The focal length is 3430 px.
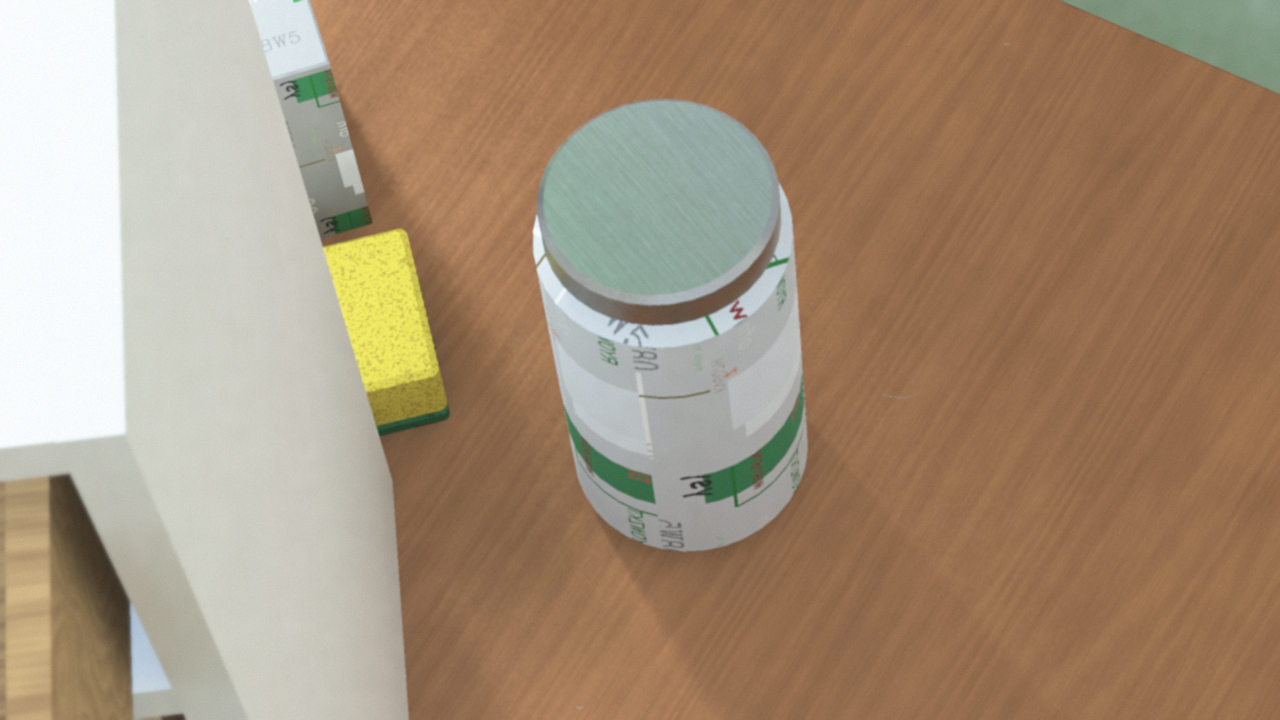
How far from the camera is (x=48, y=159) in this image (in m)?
0.622

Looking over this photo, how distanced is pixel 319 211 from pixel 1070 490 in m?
0.256

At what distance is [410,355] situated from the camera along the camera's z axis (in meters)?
1.059

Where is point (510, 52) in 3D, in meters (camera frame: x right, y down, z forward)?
(-0.043, -0.103, 1.150)

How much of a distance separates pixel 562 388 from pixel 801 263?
0.417 feet

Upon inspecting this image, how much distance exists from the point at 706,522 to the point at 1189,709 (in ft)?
0.503

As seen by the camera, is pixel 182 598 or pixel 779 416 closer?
pixel 182 598

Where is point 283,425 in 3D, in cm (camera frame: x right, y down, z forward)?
(-8.5, 1.6, 81.5)

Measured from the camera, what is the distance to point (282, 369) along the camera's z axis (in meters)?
0.826

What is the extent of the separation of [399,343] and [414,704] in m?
0.112

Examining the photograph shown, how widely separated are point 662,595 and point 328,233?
0.172 meters

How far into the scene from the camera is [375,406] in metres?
1.064

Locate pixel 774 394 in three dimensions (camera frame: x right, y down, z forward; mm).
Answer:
(39, 10, 990)

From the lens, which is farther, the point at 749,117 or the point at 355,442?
the point at 749,117

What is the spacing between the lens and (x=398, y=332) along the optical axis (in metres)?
1.063

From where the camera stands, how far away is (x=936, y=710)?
3.350 feet

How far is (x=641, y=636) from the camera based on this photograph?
40.96 inches

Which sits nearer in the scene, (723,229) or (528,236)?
(723,229)

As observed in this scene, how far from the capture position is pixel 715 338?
940 mm

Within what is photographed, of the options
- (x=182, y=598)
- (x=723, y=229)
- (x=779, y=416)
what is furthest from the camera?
(x=779, y=416)

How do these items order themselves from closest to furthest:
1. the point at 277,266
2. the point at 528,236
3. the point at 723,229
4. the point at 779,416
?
the point at 277,266, the point at 723,229, the point at 779,416, the point at 528,236

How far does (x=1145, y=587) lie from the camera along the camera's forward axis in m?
1.036

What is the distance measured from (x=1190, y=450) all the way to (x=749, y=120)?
0.186 metres
